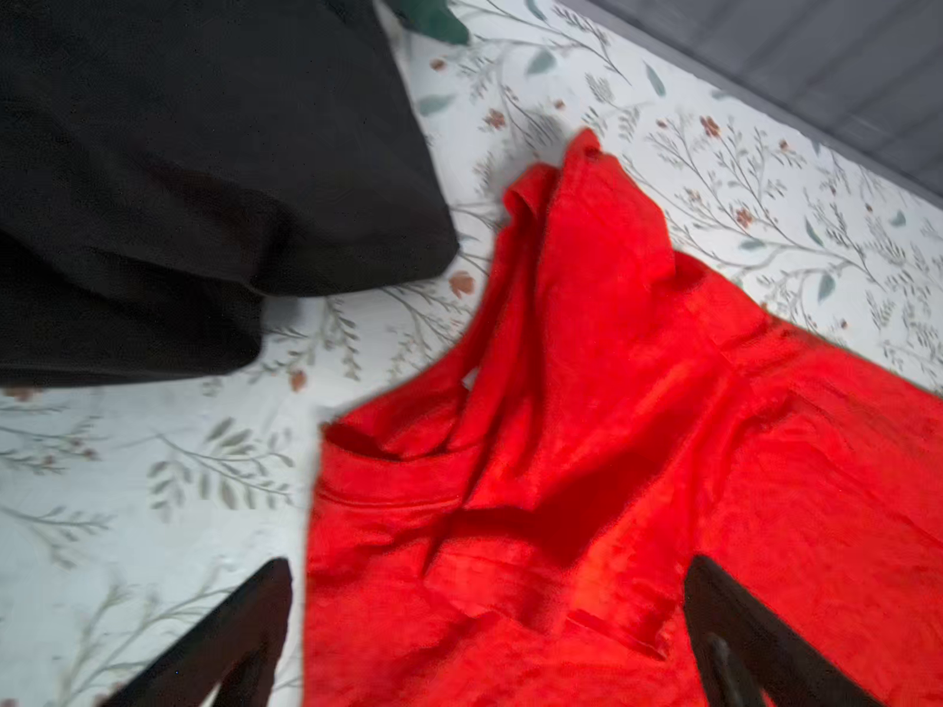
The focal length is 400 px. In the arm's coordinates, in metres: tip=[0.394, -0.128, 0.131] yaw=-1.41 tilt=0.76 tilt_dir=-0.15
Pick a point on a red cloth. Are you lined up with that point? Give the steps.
Red cloth: at (656, 428)
Where the gripper would land if it went straight down: (420, 521)
Error right in the picture ≈ 0.140 m
Error up in the picture ≈ 0.044 m
Picture right, in the arm's axes = (cos(yaw), sin(yaw)) = (cos(-1.41), sin(-1.41)) = (0.160, -0.987)
Picture up, in the arm's axes = (-sin(yaw), cos(yaw)) = (0.987, 0.160)
Move = error right × picture right + error up × picture up = 0.140 × (0.160, -0.987) + 0.044 × (0.987, 0.160) = (0.066, -0.131) m
Target = tip + move = (0.394, -0.128) + (0.066, -0.131) = (0.460, -0.259) m
Distance to move = √(0.066² + (-0.131)²) = 0.147 m
Lined up (within 0.02 m)? 0.147 ≥ 0.02, so no
